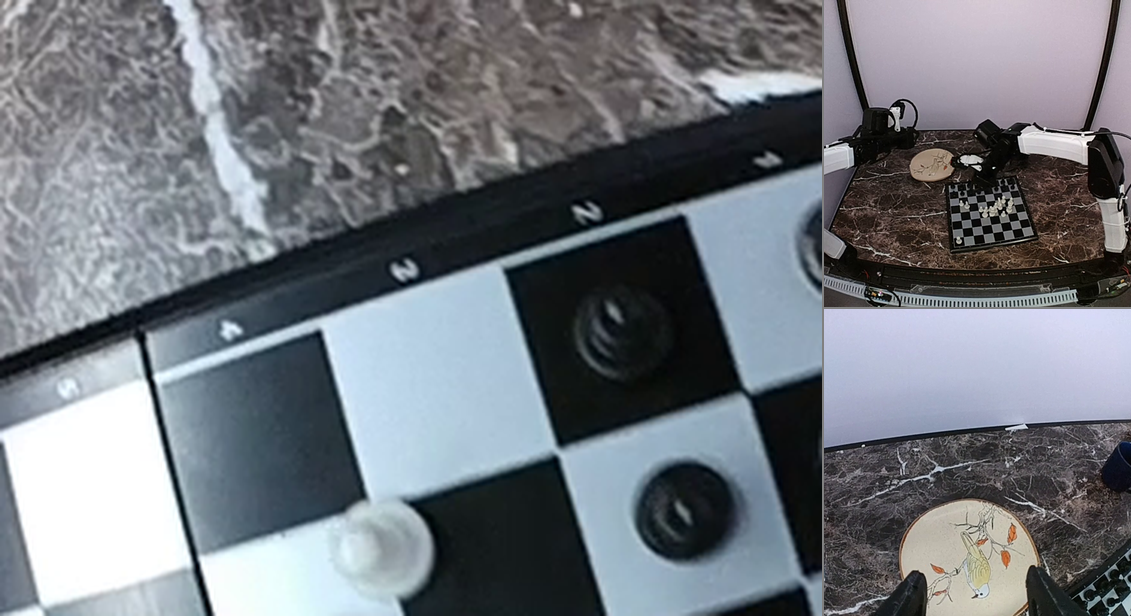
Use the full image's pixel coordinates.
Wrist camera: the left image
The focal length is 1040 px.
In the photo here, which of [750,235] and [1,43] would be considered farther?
[1,43]

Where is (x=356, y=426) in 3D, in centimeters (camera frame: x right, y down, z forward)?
(-0.9, 1.9, 17.0)

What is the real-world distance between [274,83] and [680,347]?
9.6 centimetres

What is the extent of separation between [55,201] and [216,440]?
7.0cm

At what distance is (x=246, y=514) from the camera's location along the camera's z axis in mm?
171

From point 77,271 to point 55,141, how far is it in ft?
0.098

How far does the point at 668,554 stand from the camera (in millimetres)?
154

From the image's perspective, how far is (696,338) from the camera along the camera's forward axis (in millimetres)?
163

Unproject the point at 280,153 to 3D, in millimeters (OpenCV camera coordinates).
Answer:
(-25, -30, 200)

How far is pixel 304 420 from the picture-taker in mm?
172

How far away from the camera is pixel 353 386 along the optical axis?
172mm

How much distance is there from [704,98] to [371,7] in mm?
68

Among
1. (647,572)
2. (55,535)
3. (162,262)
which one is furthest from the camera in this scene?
(162,262)

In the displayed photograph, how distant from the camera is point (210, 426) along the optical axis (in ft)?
0.574

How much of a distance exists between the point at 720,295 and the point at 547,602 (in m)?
0.057

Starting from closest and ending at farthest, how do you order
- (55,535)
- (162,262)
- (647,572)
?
(647,572), (55,535), (162,262)

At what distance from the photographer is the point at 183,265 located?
20.0 cm

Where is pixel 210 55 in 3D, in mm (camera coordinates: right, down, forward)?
(-41, -52, 208)

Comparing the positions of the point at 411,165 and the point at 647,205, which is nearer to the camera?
the point at 647,205

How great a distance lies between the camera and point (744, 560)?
154 mm

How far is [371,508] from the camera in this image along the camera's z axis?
0.535 ft

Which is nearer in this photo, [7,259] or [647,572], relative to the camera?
[647,572]

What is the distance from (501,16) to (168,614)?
0.416 feet
